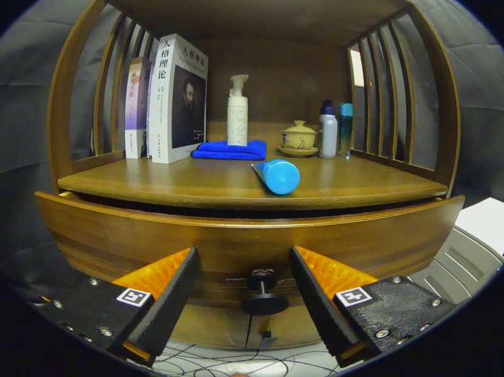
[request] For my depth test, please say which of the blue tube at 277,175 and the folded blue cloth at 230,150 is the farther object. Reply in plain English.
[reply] The folded blue cloth is further away.
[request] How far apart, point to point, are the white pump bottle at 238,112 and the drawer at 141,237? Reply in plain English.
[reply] It's about 32.9 cm.
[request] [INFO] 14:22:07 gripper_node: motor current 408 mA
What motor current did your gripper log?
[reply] 408 mA
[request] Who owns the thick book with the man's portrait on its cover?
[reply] I can't tell from the photo.
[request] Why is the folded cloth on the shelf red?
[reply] It isn't red; it's blue.
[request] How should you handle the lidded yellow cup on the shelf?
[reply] Grip it gently and keep it upright so the lid doesn't slip off.
